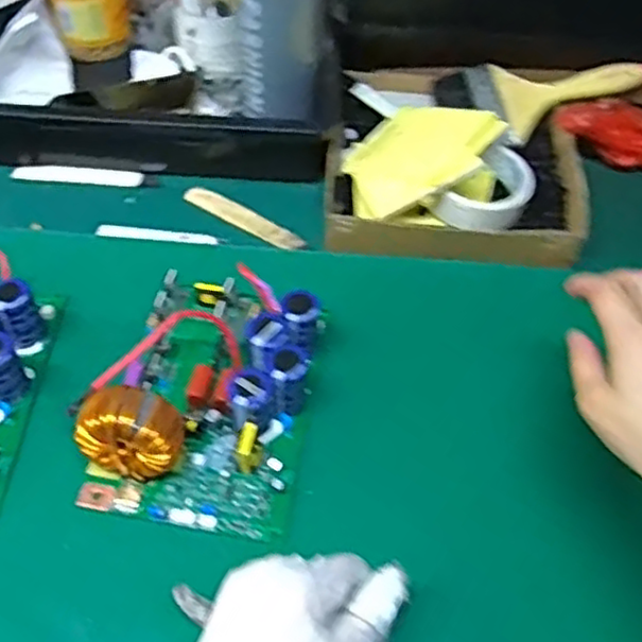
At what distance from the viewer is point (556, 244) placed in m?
0.608

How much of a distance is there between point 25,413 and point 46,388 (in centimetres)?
2.3

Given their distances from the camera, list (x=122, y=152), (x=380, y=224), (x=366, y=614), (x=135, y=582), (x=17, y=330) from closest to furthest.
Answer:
(x=366, y=614) < (x=135, y=582) < (x=17, y=330) < (x=380, y=224) < (x=122, y=152)

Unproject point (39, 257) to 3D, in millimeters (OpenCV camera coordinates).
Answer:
(-243, -55, 624)

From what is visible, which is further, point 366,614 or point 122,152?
point 122,152

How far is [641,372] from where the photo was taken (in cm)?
38.8

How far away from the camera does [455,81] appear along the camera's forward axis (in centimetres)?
73.4

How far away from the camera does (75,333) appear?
570mm

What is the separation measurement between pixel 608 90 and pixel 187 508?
56.6cm

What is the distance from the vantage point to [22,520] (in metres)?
0.472

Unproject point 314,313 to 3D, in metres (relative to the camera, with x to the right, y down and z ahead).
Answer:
(-0.005, -0.005, 0.517)

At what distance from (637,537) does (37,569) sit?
38.8 cm

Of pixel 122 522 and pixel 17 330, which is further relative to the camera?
pixel 17 330

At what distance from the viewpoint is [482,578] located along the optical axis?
534 mm

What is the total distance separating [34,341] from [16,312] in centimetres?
3.2

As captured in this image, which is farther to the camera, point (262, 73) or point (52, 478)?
point (262, 73)

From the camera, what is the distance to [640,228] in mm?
684

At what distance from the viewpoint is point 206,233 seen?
635 mm

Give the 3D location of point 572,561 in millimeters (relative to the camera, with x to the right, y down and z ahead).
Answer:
(173, 166, 504)

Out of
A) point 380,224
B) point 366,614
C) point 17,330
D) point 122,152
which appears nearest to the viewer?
point 366,614

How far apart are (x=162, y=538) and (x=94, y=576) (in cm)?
4.6

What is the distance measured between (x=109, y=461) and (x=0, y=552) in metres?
0.089

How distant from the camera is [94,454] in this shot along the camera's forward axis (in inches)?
18.40
